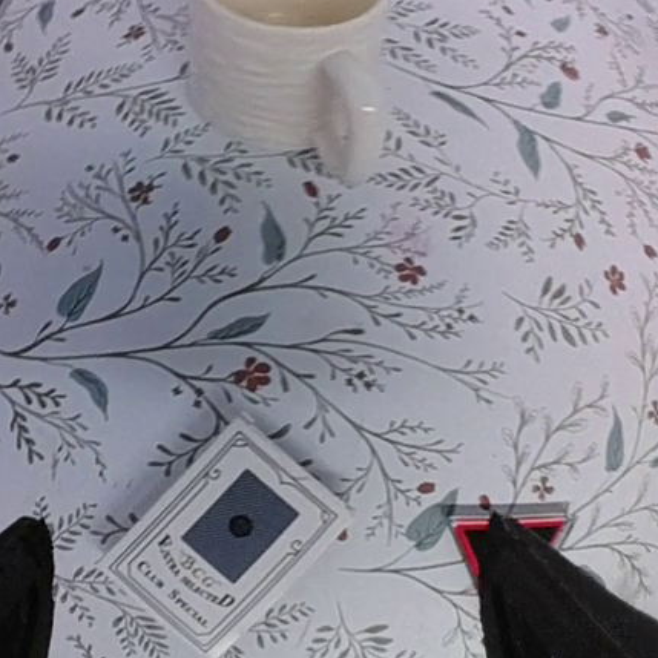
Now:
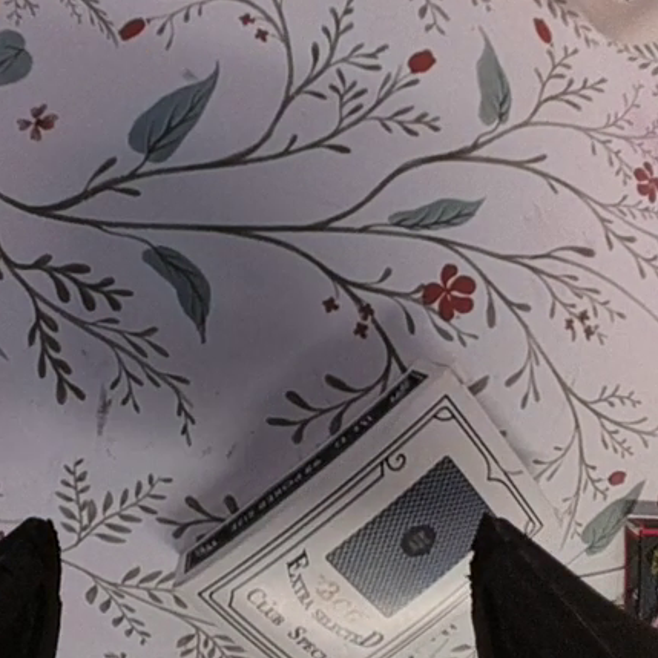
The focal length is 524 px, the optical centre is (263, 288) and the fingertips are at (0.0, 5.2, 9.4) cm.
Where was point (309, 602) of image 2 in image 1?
[177, 570]
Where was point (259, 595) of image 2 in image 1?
[145, 566]
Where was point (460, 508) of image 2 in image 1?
[264, 502]
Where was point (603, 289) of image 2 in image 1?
[376, 353]
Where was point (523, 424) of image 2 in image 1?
[324, 453]
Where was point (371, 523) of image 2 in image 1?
[206, 514]
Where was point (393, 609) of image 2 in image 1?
[235, 577]
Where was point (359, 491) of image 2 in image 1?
[194, 493]
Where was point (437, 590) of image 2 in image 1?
[264, 562]
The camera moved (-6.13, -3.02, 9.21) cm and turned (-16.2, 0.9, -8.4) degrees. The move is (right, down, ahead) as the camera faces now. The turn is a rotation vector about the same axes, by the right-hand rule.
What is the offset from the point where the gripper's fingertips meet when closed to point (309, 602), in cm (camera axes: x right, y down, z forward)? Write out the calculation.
Match in image 1: (177, 570)
Lens distortion: significant, but it mostly cancels in the depth
Without the rotation = (177, 570) rotated by (16.2, -0.9, 8.4) degrees = (151, 387)
Parallax in y = 387 - 602 = -215 px
Pixels from centre = 387 - 288 = 99 px
Depth = (focal length * move down - pixels from centre * move ahead) / parallax = (524 * (-3.02) - 99 * 9.21) / (-215) = (-1582.48 - 911.79) / (-215) = -2494.27 / (-215) = 11.6 cm
Right of the camera: about 1.1 cm
Down from the camera: about 7.9 cm
Offset = (right, down, depth) - fingertips = (1.1, 7.9, 11.6) - (0.0, 5.2, 9.4) = (1.1, 2.7, 2.2) cm
Would closing now pinch that exact spot? no
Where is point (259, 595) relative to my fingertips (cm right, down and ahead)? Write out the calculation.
Match in image 1: (145, 566)
Lens distortion: significant, but it mostly cancels in the depth
Without the rotation = (145, 566) rotated by (16.2, -0.9, 8.4) degrees = (122, 380)
Parallax in y = 380 - 595 = -215 px
Pixels from centre = 380 - 288 = 92 px
Depth = (focal length * move down - pixels from centre * move ahead) / parallax = (524 * (-3.02) - 92 * 9.21) / (-215) = (-1582.48 - 847.32) / (-215) = -2429.8 / (-215) = 11.3 cm
Right of the camera: about -0.1 cm
Down from the camera: about 7.5 cm
Offset = (right, down, depth) - fingertips = (-0.1, 7.5, 11.3) - (0.0, 5.2, 9.4) = (-0.1, 2.3, 1.9) cm
Would closing now pinch that exact spot? no
